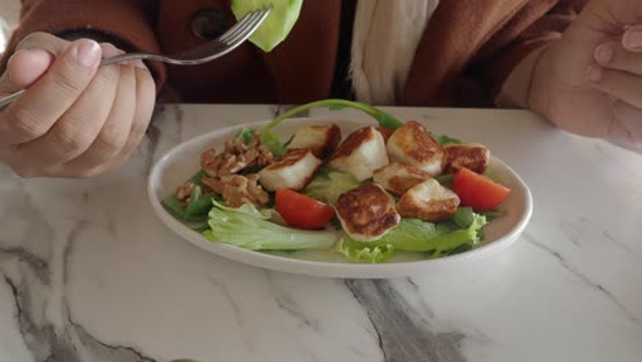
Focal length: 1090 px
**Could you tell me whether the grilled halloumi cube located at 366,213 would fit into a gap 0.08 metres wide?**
yes

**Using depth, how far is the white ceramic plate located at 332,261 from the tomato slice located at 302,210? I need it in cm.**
4.6 centimetres

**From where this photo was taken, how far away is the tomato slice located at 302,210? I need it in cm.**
73.3 centimetres

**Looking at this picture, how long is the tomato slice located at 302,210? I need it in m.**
0.039 metres

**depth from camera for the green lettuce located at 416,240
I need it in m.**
0.715 metres

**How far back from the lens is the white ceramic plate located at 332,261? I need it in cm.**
70.7 centimetres

